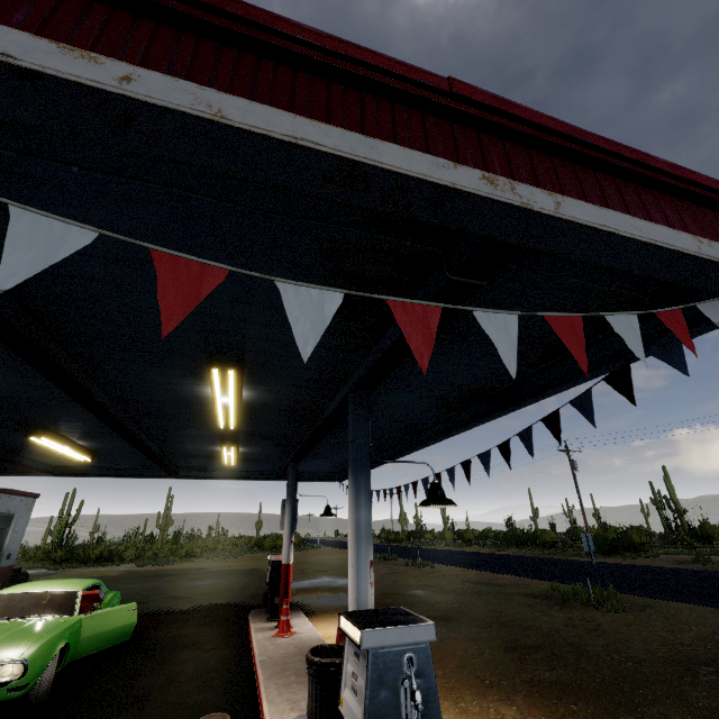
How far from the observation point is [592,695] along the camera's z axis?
17.1ft

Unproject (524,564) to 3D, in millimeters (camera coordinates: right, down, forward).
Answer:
(9292, 11576, 20297)

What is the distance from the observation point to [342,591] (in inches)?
567

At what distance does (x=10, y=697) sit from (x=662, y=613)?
13.0 metres

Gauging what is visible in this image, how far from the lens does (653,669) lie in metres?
5.82

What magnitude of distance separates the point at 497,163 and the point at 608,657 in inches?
338

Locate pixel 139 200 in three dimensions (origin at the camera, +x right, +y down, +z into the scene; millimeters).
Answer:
(-1348, -976, 2207)

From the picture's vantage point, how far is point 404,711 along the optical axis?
8.68 feet

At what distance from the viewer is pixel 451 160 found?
76.0 inches

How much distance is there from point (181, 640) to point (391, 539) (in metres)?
54.0

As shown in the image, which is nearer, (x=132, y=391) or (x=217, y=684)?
(x=132, y=391)

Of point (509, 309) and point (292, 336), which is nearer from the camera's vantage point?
point (509, 309)

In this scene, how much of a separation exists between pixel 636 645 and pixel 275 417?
8193 mm

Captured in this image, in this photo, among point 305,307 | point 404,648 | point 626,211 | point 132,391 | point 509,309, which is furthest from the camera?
point 132,391

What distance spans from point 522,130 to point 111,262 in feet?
9.75

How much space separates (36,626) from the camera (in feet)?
19.9

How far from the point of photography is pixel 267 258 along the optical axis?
8.89 feet

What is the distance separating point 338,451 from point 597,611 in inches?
311

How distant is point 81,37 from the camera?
1477 mm

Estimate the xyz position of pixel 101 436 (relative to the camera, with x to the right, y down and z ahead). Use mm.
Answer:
(-5656, 1688, 7887)

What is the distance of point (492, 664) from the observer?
662cm

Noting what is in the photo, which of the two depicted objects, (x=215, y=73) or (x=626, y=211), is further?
(x=626, y=211)

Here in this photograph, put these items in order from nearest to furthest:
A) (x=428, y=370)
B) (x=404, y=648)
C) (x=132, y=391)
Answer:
(x=404, y=648)
(x=428, y=370)
(x=132, y=391)
